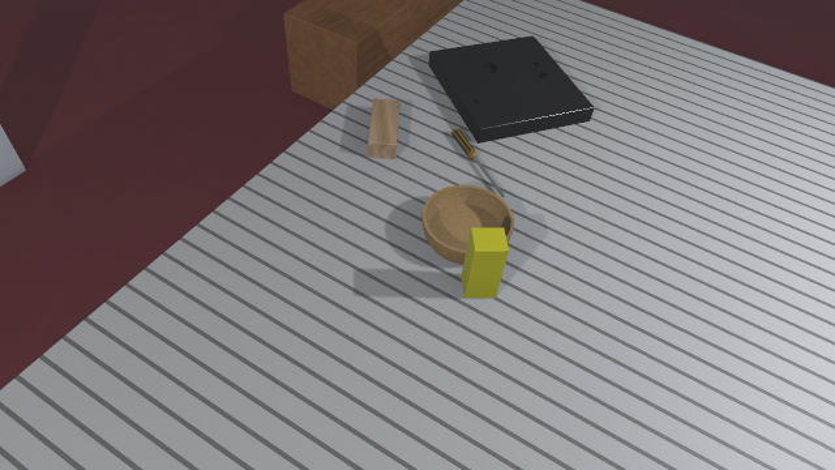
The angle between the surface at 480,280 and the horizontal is 90 degrees.
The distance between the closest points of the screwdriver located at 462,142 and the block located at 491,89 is 0.016m.
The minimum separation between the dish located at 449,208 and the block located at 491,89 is 0.122m.
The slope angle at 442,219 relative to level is 0 degrees.
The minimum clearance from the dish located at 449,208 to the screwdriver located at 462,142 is 0.029m.
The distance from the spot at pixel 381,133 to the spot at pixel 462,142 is 0.117m.
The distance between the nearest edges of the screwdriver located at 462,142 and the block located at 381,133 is 0.078m.
